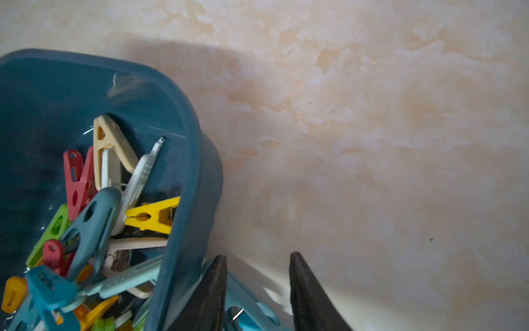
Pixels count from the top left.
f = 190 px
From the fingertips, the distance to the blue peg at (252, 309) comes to 1.4 inches.
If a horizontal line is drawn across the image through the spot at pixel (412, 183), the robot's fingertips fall below it.
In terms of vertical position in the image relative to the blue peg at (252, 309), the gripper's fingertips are further up.
